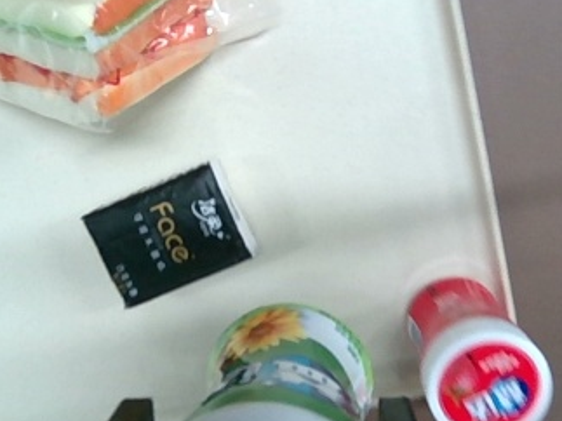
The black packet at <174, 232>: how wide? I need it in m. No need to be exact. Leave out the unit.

0.07

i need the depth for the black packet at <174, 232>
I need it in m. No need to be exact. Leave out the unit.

0.34

